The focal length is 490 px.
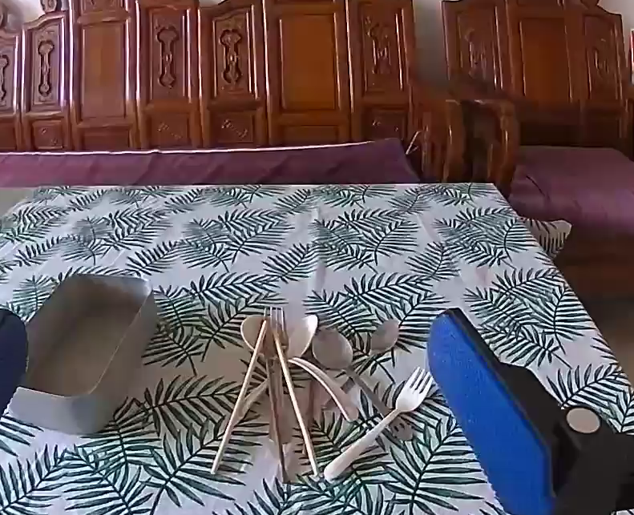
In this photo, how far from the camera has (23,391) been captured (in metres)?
0.386

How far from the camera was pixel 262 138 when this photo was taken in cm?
154.6

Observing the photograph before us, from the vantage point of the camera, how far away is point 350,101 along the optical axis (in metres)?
1.504

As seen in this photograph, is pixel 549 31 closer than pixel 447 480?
No

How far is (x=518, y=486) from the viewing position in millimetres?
81

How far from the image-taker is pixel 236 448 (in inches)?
16.55

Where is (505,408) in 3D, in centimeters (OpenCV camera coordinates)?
(3.8, 3.1, 9.1)

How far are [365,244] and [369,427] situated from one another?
0.353 meters

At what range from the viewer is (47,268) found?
66.8 centimetres

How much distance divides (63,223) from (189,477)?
1.976 ft

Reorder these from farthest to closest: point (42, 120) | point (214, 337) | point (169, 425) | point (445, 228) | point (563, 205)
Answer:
1. point (42, 120)
2. point (563, 205)
3. point (445, 228)
4. point (214, 337)
5. point (169, 425)

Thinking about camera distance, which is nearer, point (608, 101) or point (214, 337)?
point (214, 337)

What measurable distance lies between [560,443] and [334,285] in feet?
1.894

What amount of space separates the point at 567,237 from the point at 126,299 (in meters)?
0.913

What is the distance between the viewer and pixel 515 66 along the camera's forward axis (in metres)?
1.445

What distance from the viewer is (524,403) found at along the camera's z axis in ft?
0.289

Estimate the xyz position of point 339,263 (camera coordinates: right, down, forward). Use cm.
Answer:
(3.2, 0.9, 70.3)

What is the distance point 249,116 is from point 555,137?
1037 mm

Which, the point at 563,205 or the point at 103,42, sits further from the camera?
the point at 103,42

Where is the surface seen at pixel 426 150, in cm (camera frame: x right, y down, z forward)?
(28.9, -26.8, 123.8)

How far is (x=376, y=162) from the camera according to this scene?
135.7cm

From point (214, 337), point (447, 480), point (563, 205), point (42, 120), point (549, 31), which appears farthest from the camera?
point (42, 120)

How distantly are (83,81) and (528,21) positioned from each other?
155.2 cm
